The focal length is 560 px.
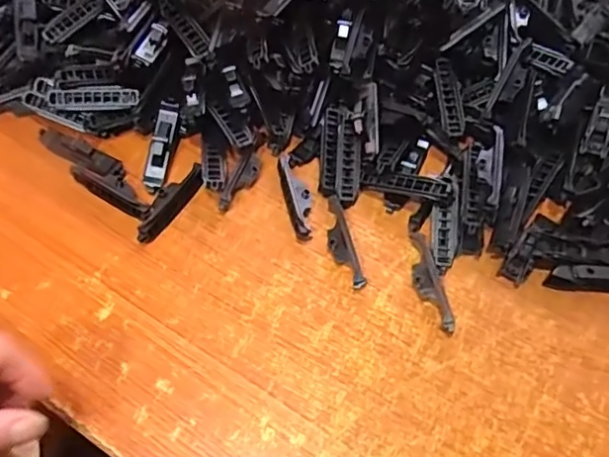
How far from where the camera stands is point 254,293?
435 mm

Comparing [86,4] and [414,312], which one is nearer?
[414,312]

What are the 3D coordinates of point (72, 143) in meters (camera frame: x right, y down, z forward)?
(-0.197, -0.072, 0.476)

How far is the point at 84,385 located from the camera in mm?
393

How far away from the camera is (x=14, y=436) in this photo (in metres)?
0.300

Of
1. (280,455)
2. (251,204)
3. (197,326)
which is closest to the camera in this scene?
(280,455)

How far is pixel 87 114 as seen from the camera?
482 millimetres

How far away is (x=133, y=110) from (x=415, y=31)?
0.257m

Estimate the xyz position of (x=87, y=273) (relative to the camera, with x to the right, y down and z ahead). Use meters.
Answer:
(-0.167, 0.035, 0.432)

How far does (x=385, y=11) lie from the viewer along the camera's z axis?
1.643 feet

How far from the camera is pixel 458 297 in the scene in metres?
0.437

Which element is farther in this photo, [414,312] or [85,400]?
[414,312]

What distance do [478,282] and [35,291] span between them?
0.343m

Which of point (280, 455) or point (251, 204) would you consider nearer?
point (280, 455)

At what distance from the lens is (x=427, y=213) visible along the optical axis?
457mm

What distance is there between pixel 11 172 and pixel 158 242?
0.478 ft

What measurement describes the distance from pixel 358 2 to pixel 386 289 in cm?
25.8

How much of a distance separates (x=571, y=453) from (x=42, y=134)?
19.16 inches

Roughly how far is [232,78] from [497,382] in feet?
1.053

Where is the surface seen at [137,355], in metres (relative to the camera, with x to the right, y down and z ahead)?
(-0.121, 0.092, 0.407)

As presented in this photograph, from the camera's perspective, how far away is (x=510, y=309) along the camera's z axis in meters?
0.435

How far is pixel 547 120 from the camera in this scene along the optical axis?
18.21 inches

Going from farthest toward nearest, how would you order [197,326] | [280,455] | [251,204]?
[251,204]
[197,326]
[280,455]
